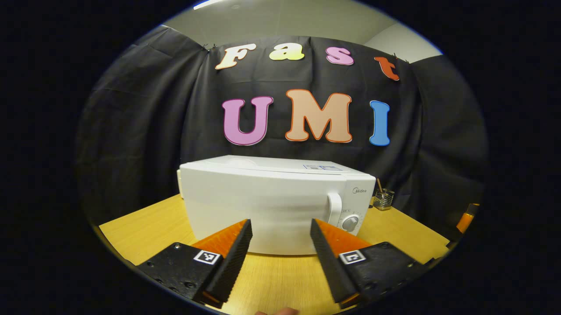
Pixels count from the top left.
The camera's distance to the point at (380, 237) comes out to thirty centimetres.
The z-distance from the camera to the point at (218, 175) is twenty-three centimetres.
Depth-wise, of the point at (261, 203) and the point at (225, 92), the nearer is the point at (261, 203).
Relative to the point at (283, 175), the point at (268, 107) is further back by forty-four centimetres.
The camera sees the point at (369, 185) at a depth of twenty-two centimetres.
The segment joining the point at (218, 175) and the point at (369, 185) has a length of twenty-eight centimetres.
